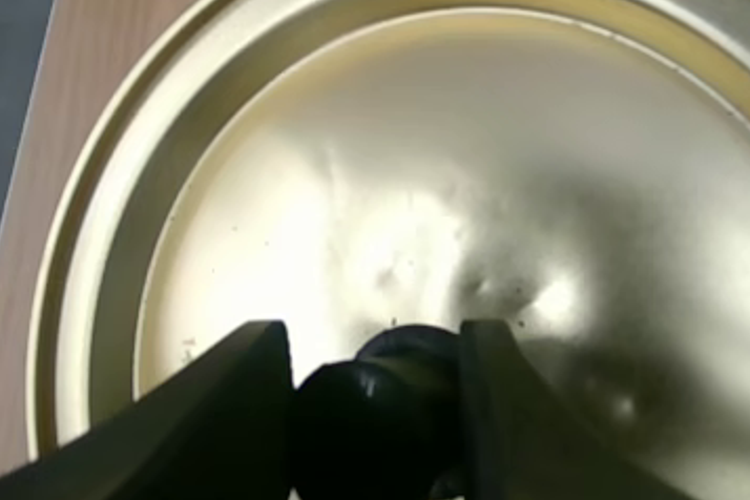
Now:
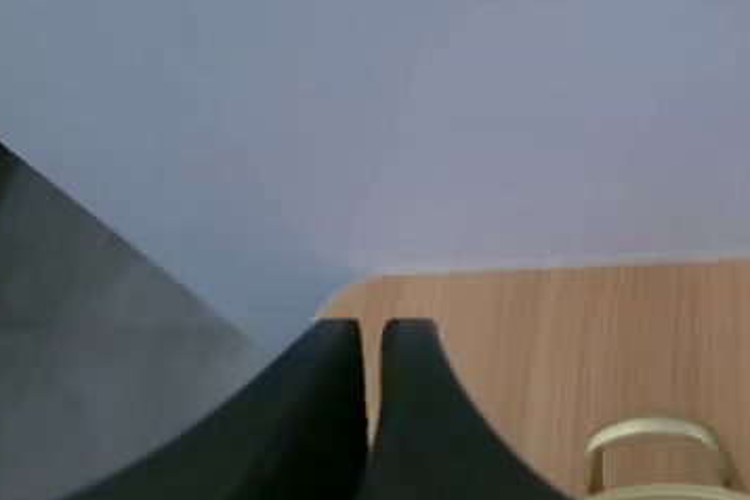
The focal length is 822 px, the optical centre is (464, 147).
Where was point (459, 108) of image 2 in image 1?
out of view
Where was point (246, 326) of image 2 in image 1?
out of view
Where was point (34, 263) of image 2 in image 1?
out of view
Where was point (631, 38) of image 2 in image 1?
out of view
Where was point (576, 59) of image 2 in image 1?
out of view
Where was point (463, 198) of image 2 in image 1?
out of view
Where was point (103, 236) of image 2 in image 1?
out of view
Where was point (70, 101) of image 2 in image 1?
out of view
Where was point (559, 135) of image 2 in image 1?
out of view
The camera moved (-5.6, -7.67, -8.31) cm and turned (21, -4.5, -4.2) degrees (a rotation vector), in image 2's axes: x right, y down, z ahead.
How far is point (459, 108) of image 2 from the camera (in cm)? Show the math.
In image 1: out of view, so can't triangulate
Depth by eye ≈ 35.2 cm
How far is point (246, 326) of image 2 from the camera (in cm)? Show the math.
In image 1: out of view, so can't triangulate
Depth by eye ≈ 58.9 cm
